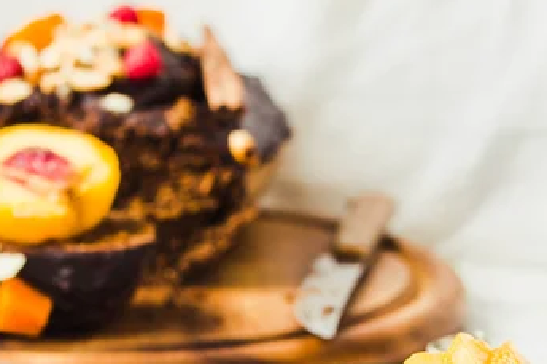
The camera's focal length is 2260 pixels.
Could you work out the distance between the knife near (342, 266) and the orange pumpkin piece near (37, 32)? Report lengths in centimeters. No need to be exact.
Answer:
20
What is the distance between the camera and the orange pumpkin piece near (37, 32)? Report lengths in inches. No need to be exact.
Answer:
42
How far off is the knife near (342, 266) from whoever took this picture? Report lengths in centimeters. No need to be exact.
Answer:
100
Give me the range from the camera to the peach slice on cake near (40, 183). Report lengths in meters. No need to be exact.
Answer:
0.95
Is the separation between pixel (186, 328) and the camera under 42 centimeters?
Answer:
nope
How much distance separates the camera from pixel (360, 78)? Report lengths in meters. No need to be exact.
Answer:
1.17
